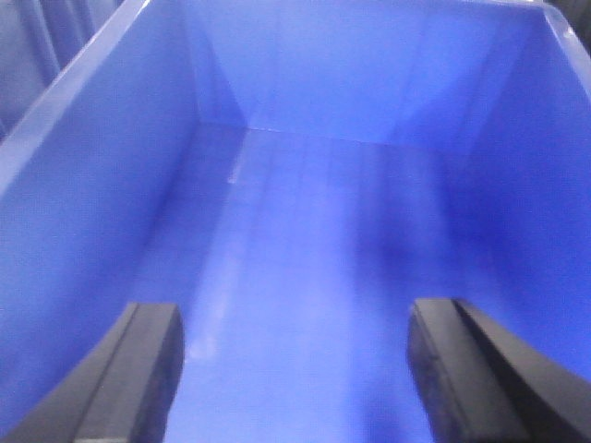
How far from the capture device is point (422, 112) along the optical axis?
487mm

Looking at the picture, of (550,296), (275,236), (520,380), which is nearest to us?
(520,380)

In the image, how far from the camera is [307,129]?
0.52 meters

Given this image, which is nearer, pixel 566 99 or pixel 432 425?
pixel 432 425

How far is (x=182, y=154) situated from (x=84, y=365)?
399mm

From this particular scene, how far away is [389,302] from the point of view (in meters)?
0.38

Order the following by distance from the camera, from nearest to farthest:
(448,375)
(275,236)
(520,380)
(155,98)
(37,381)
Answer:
(520,380) → (448,375) → (37,381) → (155,98) → (275,236)

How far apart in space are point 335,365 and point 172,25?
1.049 ft

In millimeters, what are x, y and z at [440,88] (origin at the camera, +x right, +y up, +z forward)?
(147, 120, 465)

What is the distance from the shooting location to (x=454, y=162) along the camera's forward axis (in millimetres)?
507

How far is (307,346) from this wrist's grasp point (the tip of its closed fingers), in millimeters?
244

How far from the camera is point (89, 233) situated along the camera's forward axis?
305mm

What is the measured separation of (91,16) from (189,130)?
19.7 centimetres

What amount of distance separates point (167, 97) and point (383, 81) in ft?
0.70

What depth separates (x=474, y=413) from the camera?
0.332ft

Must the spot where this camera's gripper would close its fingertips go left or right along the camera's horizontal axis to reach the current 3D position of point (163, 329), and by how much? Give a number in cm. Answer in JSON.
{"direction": "left", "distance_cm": 2.9}

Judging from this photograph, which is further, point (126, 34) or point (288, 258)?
point (288, 258)

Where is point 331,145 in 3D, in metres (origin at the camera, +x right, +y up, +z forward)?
(0.040, 0.069, 0.515)

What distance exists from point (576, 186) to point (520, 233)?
0.245 feet

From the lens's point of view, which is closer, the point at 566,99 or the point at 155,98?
the point at 566,99

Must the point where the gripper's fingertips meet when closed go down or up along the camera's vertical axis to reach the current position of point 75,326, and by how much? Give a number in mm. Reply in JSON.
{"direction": "down", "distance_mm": 48}

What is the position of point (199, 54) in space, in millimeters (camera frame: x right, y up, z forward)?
(-97, 154, 464)

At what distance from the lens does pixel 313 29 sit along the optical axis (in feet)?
1.43

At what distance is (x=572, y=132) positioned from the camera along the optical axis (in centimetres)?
32.8

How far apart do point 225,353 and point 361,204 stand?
199mm

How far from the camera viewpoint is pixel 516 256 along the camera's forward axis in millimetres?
378

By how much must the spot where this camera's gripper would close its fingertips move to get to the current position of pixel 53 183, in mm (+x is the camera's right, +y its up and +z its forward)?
(-138, 43, 140)
